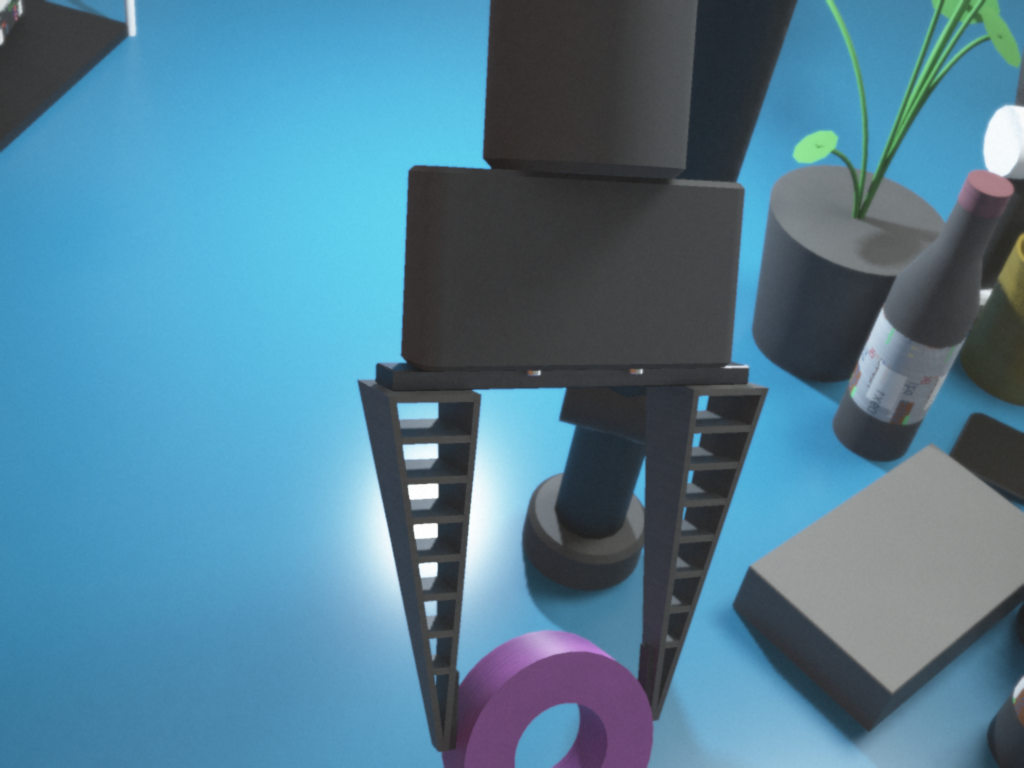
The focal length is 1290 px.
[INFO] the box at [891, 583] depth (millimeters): 821
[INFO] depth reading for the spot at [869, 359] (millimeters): 928
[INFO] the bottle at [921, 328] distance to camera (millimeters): 881
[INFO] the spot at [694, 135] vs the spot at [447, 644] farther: spot at [694, 135]
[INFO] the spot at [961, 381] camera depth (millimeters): 1051
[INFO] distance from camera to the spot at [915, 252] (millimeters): 951
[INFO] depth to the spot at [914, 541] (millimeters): 851
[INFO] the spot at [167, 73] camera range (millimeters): 1210
